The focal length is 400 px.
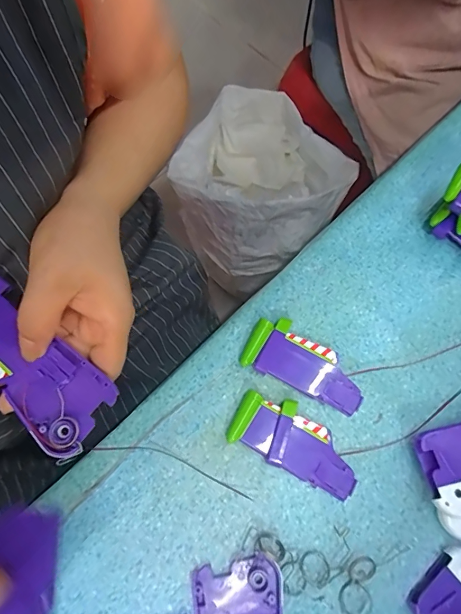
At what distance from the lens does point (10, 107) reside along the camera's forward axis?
21.6 cm

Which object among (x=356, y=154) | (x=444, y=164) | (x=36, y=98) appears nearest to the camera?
(x=36, y=98)

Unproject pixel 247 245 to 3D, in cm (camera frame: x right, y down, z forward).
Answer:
(3.2, -11.9, 76.8)

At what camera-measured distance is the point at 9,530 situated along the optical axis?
211 mm

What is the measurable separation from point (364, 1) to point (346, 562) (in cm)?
71.1

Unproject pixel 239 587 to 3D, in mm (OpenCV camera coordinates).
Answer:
(6, 170, 241)

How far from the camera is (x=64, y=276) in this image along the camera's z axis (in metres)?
0.227

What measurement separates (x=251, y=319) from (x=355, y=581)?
183mm

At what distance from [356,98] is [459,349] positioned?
0.537 meters

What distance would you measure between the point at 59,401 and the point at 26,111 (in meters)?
0.168

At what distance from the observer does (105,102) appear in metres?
0.282

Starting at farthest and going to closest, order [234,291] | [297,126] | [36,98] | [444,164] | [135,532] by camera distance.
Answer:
[234,291] → [297,126] → [444,164] → [135,532] → [36,98]

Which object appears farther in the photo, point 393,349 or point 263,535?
point 393,349

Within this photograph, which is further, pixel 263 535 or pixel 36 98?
pixel 263 535

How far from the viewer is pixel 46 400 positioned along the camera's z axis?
0.797 ft

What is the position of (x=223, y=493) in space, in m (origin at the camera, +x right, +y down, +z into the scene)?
(-0.005, 0.124, 0.264)

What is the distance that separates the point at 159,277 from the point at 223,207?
36.4 centimetres

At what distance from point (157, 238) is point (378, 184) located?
21.9 centimetres

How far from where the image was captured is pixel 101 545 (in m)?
0.250

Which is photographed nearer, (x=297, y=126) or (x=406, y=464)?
(x=406, y=464)

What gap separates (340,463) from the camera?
26.9 cm

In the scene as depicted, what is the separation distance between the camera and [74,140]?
25.7 cm

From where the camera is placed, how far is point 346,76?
2.228 ft
